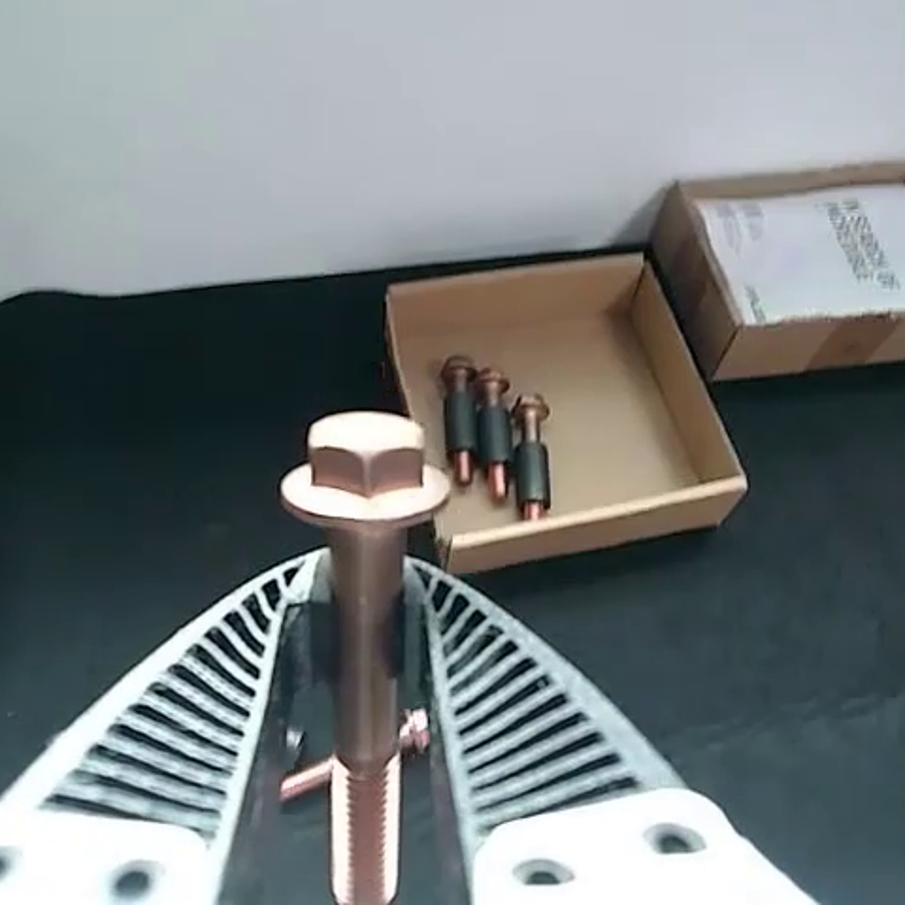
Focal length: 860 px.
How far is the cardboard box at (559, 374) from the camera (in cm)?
45.5
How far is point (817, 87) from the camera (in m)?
0.46
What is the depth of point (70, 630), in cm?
36.9
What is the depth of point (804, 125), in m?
0.48
